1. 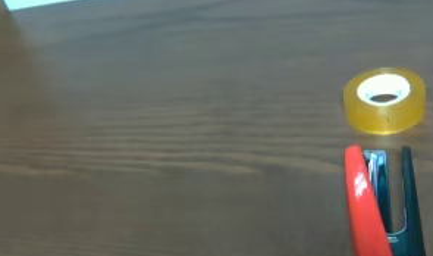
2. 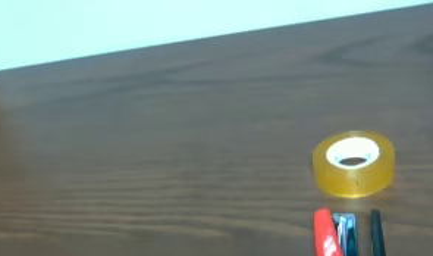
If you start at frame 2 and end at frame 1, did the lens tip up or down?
Down
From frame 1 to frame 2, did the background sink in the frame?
Yes
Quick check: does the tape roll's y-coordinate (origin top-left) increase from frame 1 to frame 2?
Yes
